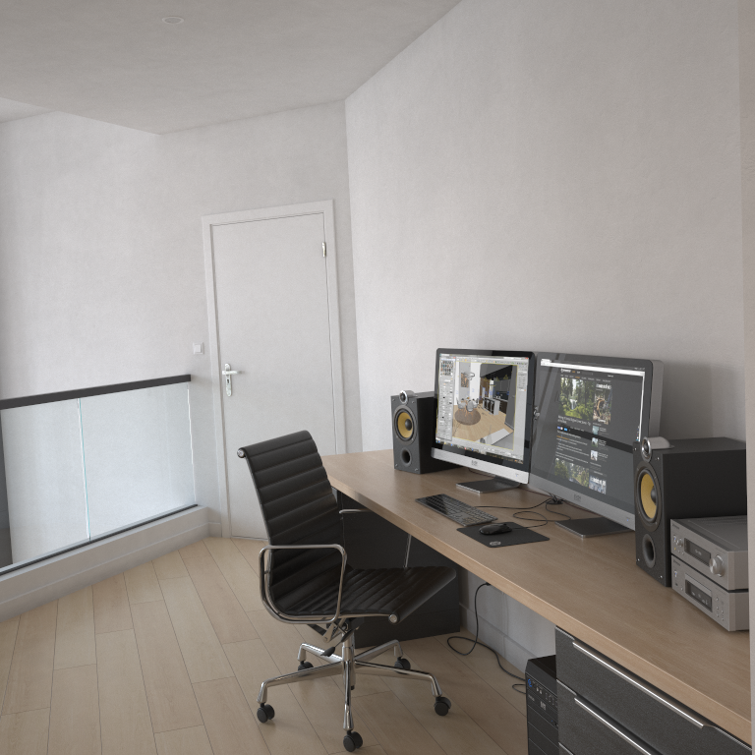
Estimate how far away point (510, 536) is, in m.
2.672
